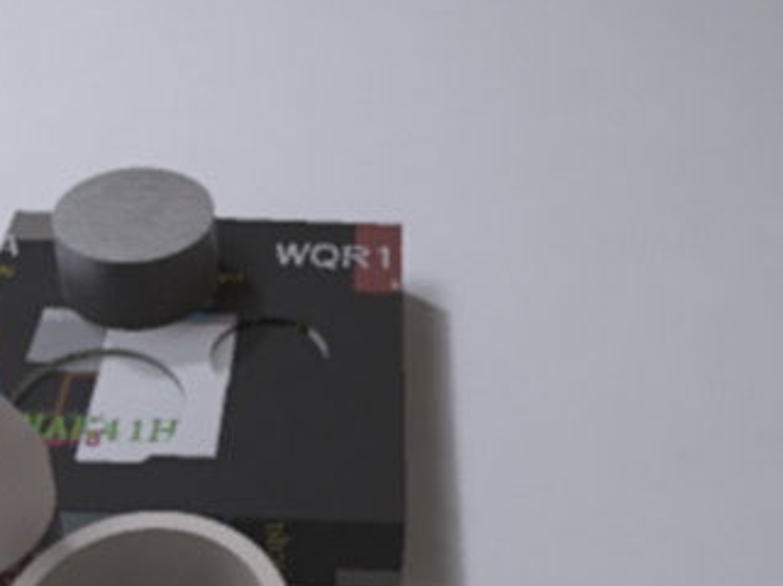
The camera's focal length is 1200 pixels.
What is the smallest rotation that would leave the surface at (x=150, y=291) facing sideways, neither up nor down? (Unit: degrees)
0 deg
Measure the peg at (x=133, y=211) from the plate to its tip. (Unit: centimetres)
2.9 centimetres
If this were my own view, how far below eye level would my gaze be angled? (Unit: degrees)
39 deg
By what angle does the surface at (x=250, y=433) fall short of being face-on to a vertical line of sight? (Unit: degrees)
0 deg
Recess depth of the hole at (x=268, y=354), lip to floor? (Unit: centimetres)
0.4 centimetres
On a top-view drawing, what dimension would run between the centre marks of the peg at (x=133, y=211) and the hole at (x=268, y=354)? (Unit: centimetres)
5.8 centimetres
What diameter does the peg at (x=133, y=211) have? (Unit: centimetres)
5.3 centimetres
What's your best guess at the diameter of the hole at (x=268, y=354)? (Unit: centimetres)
3.7 centimetres
